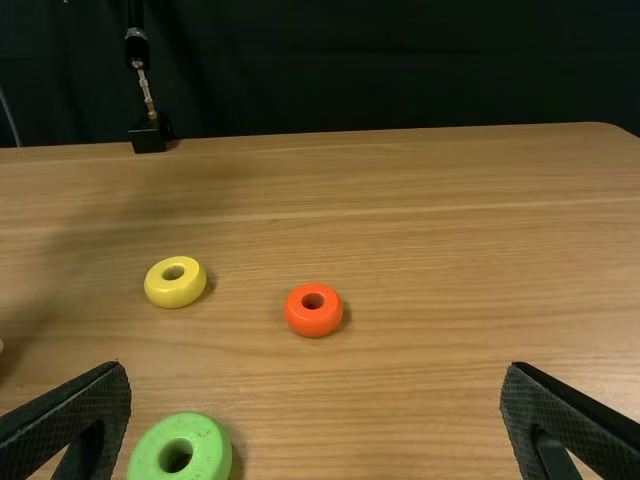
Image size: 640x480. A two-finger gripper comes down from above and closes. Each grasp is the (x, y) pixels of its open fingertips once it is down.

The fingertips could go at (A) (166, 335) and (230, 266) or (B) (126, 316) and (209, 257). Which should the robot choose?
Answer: B

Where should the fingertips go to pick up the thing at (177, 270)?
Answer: [[135, 303], [218, 274]]

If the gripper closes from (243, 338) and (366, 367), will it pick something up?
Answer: No

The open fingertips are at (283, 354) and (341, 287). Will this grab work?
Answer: Yes

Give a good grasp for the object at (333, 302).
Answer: [[271, 319], [357, 315]]

